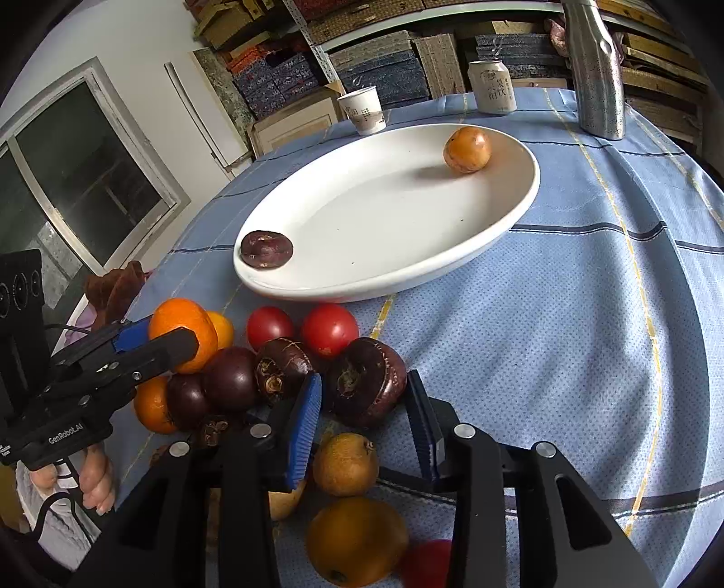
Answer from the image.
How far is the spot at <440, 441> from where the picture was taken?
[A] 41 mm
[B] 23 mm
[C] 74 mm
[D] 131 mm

[C]

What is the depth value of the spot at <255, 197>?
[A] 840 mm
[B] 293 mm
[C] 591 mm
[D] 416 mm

[D]

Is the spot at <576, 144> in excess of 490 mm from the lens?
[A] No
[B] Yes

[A]

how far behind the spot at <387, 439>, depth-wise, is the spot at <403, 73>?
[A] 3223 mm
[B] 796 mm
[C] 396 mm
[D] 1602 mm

[B]

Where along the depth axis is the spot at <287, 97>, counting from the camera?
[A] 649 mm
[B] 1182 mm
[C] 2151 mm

[B]

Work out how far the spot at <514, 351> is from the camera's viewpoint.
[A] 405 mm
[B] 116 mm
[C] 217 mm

[B]

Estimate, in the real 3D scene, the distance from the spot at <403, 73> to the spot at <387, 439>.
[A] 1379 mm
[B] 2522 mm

[A]

